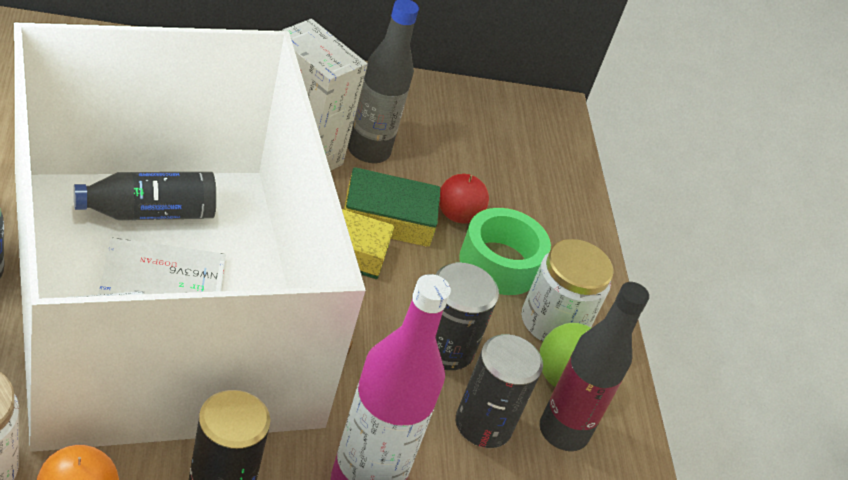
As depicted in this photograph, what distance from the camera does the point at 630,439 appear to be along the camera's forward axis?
1391 millimetres

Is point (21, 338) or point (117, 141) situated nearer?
point (21, 338)

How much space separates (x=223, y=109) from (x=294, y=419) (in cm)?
40.4

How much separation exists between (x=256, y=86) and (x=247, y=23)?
30.5 cm

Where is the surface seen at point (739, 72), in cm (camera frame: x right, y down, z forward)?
(84.4, -44.8, 328.2)

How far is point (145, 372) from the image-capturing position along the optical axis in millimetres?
1161

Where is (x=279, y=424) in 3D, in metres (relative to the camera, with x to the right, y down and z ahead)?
(-0.151, 0.193, 1.280)

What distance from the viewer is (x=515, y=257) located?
1.560 meters

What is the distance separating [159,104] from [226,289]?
233 mm

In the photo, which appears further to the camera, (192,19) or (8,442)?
(192,19)

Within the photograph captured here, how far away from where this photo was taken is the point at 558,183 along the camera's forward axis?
1.684 m

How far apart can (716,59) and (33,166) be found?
2.265 meters

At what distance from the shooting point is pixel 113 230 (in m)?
1.431

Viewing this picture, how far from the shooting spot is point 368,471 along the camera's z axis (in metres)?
1.196

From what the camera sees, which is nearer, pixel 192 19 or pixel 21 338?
pixel 21 338

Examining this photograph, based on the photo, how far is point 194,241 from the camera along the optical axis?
1449 mm

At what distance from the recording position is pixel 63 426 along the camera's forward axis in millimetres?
1189
